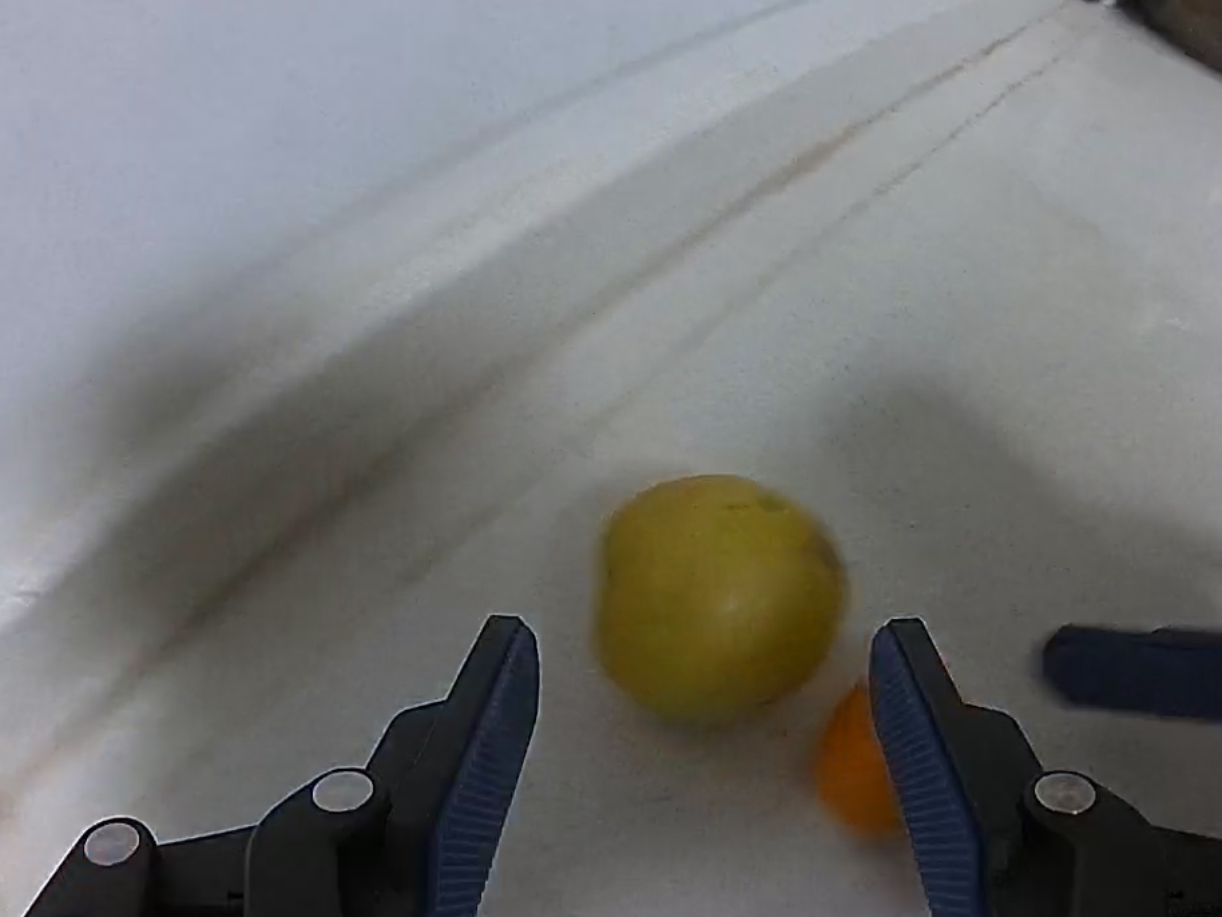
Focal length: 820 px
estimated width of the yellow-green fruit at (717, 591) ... 4.5 cm
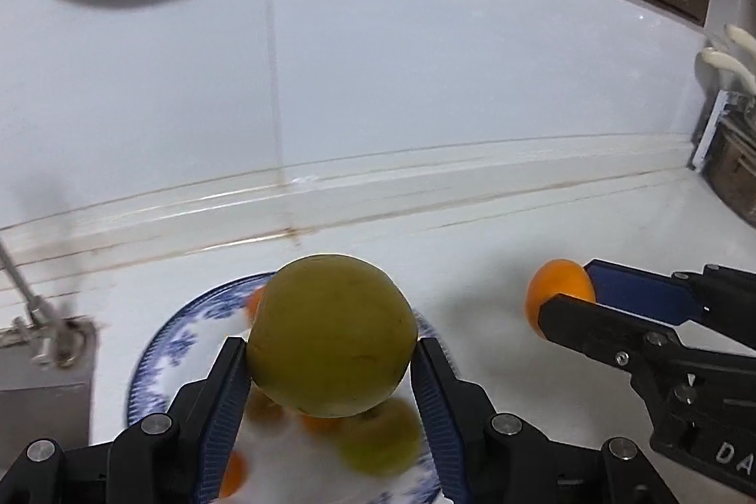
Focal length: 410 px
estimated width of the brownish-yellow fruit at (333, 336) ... 4.4 cm
